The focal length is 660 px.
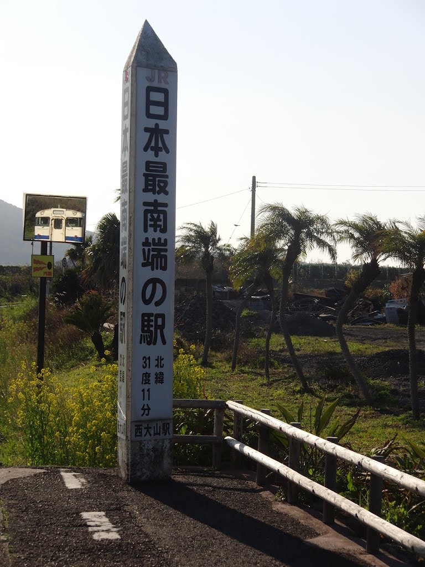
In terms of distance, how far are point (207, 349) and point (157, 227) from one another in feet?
62.1

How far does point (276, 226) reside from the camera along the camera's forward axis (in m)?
20.7

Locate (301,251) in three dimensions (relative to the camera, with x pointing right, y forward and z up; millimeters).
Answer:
(2843, 21016, 1012)

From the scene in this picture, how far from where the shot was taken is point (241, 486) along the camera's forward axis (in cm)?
691

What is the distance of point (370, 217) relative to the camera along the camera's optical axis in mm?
17516

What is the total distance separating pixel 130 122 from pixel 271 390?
13.8 meters

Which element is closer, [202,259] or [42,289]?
[42,289]

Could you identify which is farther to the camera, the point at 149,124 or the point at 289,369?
the point at 289,369

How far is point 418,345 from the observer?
29.8 metres

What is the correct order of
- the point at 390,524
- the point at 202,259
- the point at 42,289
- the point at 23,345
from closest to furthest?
the point at 390,524, the point at 42,289, the point at 23,345, the point at 202,259

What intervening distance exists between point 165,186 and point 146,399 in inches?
88.1

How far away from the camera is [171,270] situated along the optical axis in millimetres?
6984

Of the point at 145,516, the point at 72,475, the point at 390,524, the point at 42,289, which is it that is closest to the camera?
the point at 390,524

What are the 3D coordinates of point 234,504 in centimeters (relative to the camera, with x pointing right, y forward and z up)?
(21, 617, -207)

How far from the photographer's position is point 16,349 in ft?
70.5

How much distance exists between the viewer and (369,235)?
17.3 metres

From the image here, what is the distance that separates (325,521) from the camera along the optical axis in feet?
18.6

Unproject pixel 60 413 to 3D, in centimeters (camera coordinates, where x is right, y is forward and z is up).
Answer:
(-233, 1012, -199)

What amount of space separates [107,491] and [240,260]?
17.2 metres

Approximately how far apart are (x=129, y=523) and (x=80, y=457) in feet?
11.1

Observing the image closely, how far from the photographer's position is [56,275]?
4000 centimetres

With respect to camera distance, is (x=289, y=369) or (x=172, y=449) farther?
(x=289, y=369)

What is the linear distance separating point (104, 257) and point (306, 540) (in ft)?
76.7
